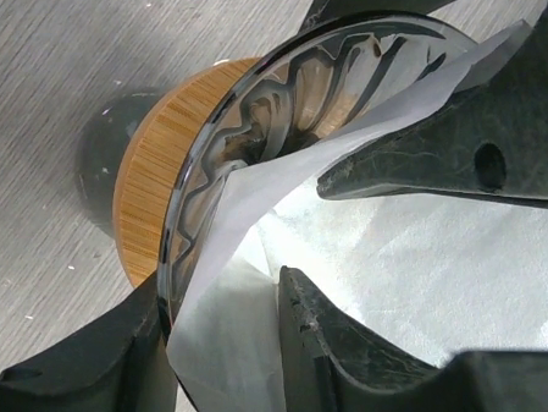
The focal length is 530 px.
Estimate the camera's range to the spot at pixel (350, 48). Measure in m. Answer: Its depth is about 0.116 metres.
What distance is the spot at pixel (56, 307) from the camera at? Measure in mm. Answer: The spot at pixel (56, 307) sits about 284 millimetres away.
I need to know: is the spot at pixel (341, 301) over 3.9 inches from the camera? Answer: yes
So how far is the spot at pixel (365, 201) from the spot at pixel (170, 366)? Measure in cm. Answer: My estimate is 7.0 centimetres.
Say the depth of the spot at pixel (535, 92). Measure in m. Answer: Estimated at 0.068 metres.
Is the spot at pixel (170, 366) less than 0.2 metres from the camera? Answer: yes
